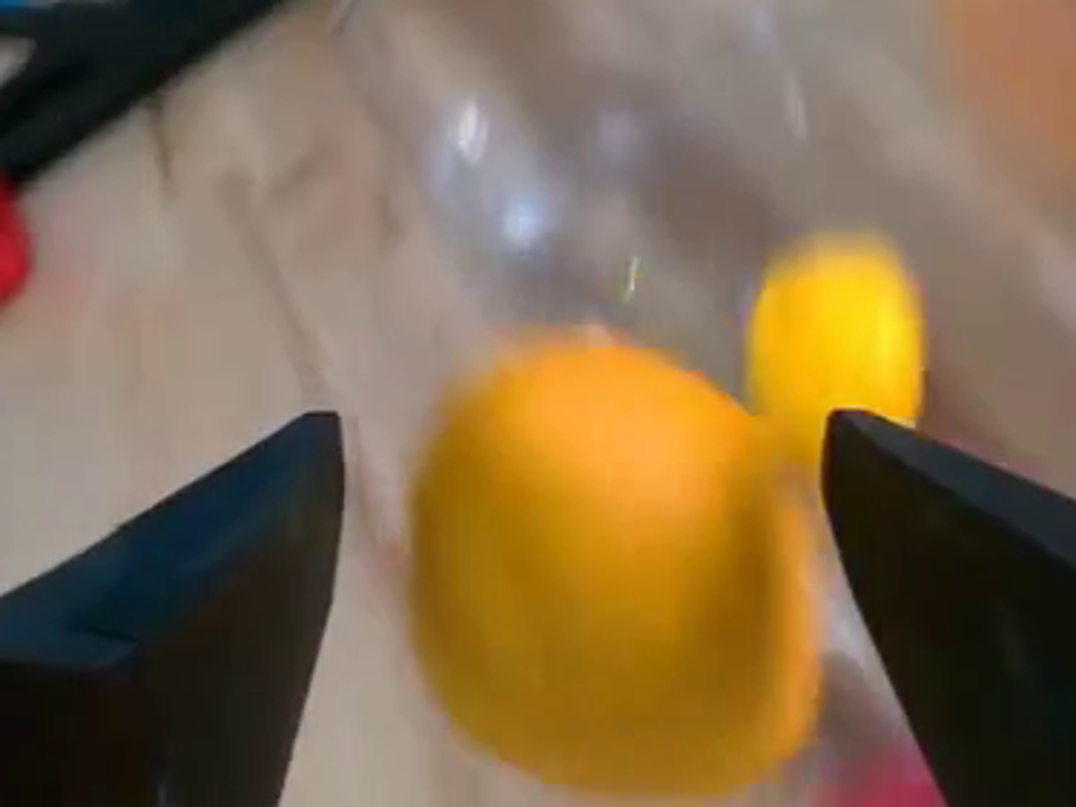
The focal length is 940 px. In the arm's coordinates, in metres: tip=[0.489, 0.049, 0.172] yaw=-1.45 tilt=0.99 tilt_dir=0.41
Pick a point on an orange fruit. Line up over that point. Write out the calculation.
Orange fruit: pixel (612, 564)
Going straight down, the gripper lands at: (604, 455)
Gap right in the image ≈ 0.000 m
Gap up in the image ≈ -0.012 m
Image right, in the arm's axes = (cos(yaw), sin(yaw)) = (cos(-1.45), sin(-1.45)) = (0.121, -0.993)
Image up, in the arm's axes = (-sin(yaw), cos(yaw)) = (0.993, 0.121)
Move = gap right × image right + gap up × image up = 0.000 × (0.121, -0.993) + (-0.012) × (0.993, 0.121) = (-0.012, -0.001) m
New position = tip + move = (0.489, 0.049) + (-0.012, -0.001) = (0.477, 0.048) m
Length of the move = √((-0.012)² + (-0.001)²) = 0.012 m
Lined up to begin with (within 0.02 m)? 0.012 < 0.02, so yes
